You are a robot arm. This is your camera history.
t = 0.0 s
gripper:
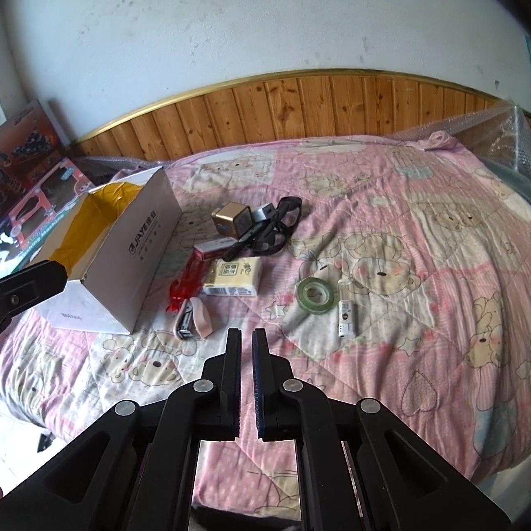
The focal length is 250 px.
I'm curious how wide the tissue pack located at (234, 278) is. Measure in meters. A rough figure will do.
Somewhere near 0.05 m.
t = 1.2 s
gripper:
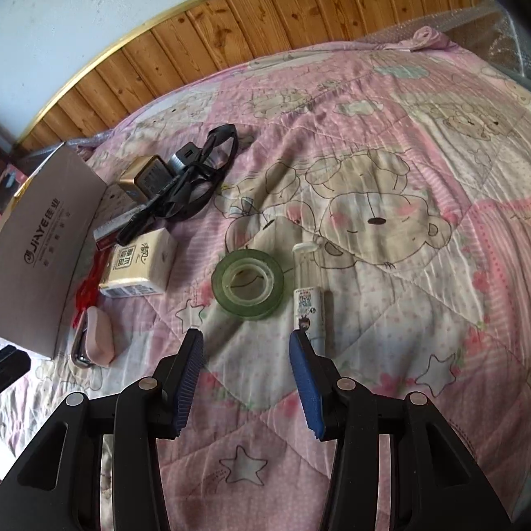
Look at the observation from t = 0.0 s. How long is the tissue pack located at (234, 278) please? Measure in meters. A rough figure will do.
Estimated 0.08 m.
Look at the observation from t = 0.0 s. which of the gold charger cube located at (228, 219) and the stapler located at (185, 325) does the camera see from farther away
Farther: the gold charger cube
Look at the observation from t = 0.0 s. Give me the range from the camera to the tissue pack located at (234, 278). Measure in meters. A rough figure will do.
About 0.34 m.
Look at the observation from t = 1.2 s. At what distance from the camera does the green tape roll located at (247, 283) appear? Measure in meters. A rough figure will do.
Roughly 0.18 m.
